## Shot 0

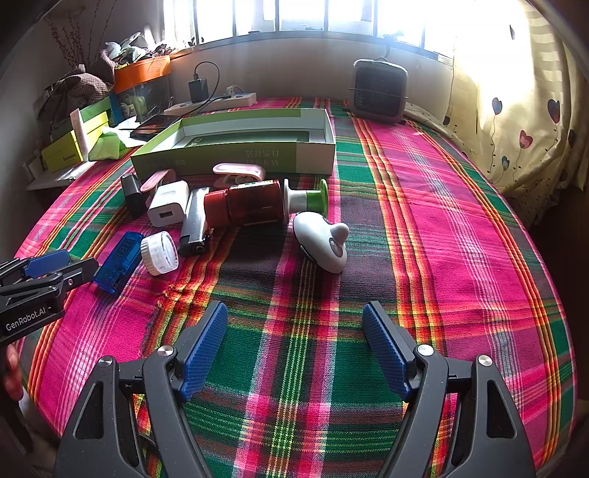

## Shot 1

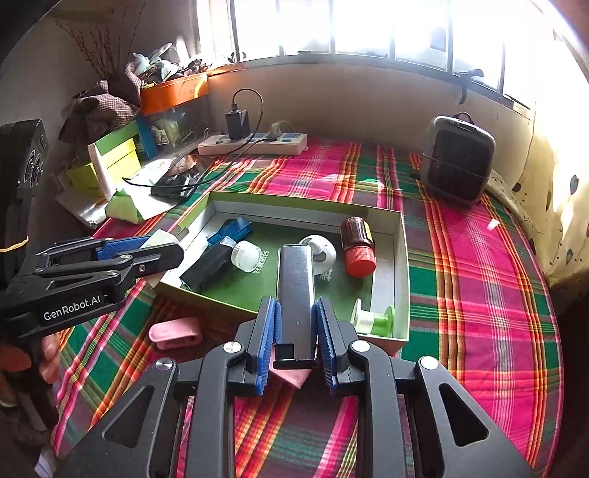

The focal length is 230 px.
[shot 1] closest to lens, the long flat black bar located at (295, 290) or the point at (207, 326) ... the long flat black bar located at (295, 290)
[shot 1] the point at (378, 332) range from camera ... 14.9 centimeters
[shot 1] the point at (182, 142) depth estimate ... 55.6 centimeters
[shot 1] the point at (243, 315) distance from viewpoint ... 16.3 centimeters
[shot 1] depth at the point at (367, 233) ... 21.2 centimeters
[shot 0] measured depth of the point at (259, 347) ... 10.8 centimeters
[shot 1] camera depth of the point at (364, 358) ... 6.9 centimeters
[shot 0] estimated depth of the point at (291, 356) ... 10.5 centimeters
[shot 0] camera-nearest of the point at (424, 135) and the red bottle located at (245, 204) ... the red bottle located at (245, 204)
